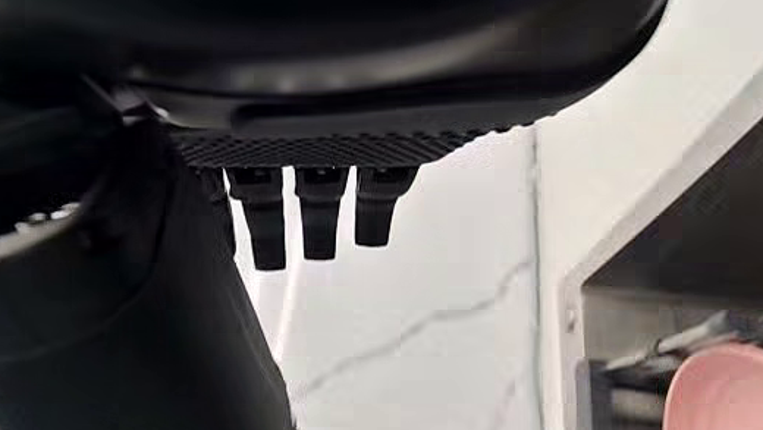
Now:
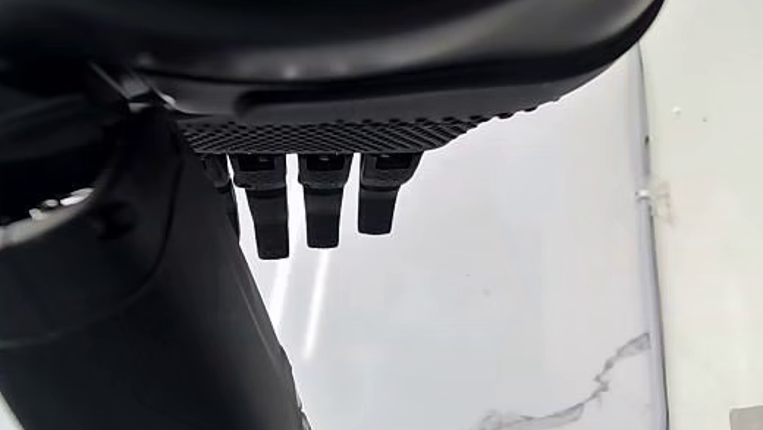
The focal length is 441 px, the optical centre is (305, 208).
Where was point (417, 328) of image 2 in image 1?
[362, 263]
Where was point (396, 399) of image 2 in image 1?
[351, 309]
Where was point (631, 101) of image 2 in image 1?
hidden
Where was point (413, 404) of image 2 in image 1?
[361, 311]
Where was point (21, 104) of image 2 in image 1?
on the gripper
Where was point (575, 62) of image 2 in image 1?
on the gripper
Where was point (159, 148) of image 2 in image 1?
on the gripper
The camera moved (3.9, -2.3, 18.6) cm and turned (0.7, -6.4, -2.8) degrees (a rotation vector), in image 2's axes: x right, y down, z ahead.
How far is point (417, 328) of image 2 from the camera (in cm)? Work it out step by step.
In image 1: (362, 263)
Lens distortion: small
With the camera's turn undone = (362, 263) rotated by (-0.7, 6.4, 2.8) degrees = (410, 274)
Parallax in y = 274 - 328 = -54 px
Pixels from centre = 274 - 208 = 66 px
Depth = (focal length × move down - pixels from centre × move ahead) / parallax = (441 × (-2.3) - 66 × 18.6) / (-54) = (-1014.3 - 1227.6) / (-54) = -2241.9 / (-54) = 41.5 cm
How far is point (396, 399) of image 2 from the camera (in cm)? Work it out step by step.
In image 1: (351, 309)
Lens distortion: small
With the camera's turn undone = (351, 309) rotated by (-0.7, 6.4, 2.8) degrees = (397, 320)
Parallax in y = 320 - 399 = -79 px
Pixels from centre = 320 - 208 = 112 px
Depth = (focal length × move down - pixels from centre × move ahead) / parallax = (441 × (-2.3) - 112 × 18.6) / (-79) = (-1014.3 - 2083.2) / (-79) = -3097.5 / (-79) = 39.2 cm
